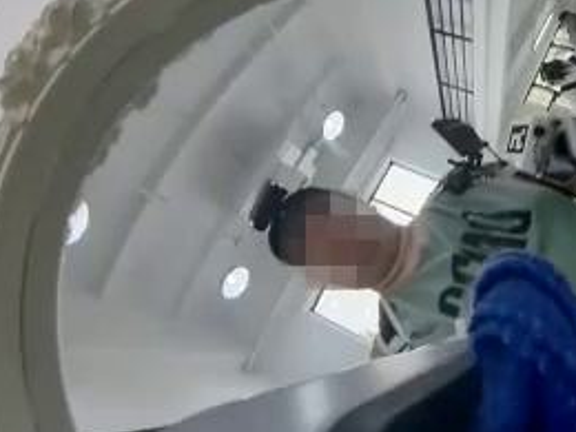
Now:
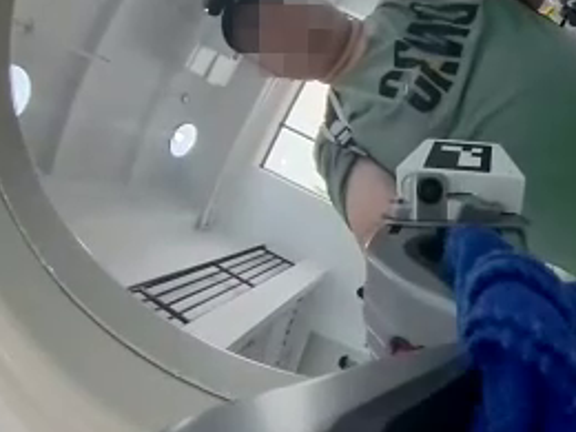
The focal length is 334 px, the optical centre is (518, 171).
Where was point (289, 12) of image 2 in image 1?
[336, 222]
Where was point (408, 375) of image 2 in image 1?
on the gripper
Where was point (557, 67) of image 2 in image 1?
out of view
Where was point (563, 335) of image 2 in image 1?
on the gripper
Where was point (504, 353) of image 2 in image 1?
on the gripper
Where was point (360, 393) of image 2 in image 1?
on the gripper
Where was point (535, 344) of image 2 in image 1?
on the gripper
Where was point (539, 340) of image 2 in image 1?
on the gripper
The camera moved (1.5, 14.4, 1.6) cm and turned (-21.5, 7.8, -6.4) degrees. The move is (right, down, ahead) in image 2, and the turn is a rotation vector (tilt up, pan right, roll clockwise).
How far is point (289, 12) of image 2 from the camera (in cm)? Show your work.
Same point in image 1: (336, 222)
Lens distortion: too large to triangulate
Depth ~ 52.4 cm
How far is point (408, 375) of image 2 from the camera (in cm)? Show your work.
Same point in image 1: it moves with the camera, so can't triangulate
Depth ~ 7.6 cm
